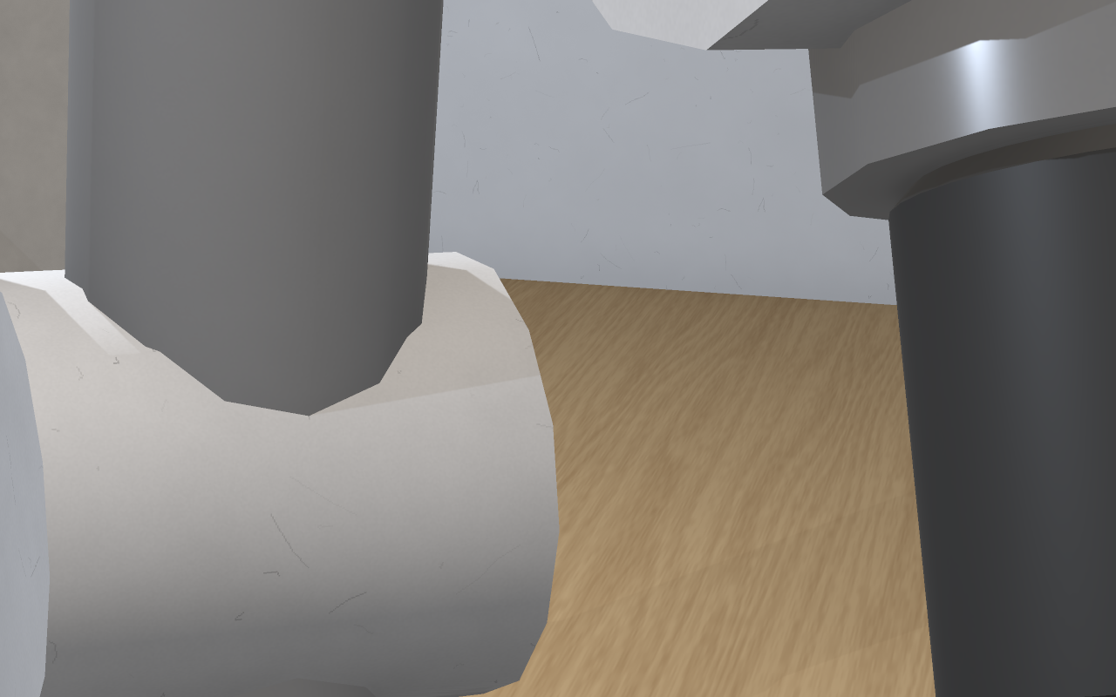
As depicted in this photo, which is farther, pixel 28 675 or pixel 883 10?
pixel 28 675

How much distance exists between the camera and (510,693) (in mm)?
1015

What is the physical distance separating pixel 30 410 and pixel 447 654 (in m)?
0.115

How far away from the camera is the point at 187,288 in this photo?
59.0 centimetres

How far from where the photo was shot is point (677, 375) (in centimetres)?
154.9

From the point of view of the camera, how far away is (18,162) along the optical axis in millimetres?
2992

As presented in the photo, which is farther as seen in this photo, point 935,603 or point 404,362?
point 404,362

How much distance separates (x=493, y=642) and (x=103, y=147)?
0.146m

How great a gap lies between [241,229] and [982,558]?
317 mm

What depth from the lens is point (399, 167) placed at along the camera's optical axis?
0.600 metres

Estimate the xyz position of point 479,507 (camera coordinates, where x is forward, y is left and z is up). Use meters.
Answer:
(0.614, 0.018, -0.036)

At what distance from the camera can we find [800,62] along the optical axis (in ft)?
5.745

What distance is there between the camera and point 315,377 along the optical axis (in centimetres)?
59.9

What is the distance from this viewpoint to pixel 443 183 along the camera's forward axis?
181.1cm

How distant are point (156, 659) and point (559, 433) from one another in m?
0.819

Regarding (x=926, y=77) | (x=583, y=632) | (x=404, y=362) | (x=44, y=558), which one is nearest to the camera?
(x=926, y=77)

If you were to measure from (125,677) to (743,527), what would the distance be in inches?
26.61

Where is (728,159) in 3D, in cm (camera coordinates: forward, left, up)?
(177.3, -11.2, 12.4)

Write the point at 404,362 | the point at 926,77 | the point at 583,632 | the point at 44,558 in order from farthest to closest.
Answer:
1. the point at 583,632
2. the point at 404,362
3. the point at 44,558
4. the point at 926,77

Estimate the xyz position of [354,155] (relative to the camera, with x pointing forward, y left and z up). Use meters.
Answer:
(0.589, 0.044, 0.042)

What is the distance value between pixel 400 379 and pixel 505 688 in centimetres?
42.5

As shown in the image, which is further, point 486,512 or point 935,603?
point 486,512

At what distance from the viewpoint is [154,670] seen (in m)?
0.596
